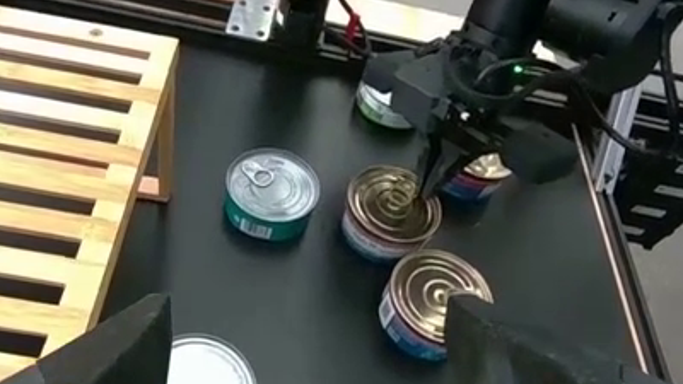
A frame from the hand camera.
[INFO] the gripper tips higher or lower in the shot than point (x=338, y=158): lower
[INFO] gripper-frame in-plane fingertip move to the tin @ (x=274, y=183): right 0.001 m and down 0.084 m
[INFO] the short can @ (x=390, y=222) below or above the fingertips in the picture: above
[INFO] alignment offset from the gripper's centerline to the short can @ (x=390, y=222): right 0.103 m and down 0.113 m
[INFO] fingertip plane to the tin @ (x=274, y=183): 0.388 m
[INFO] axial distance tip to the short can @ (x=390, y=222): 0.363 m
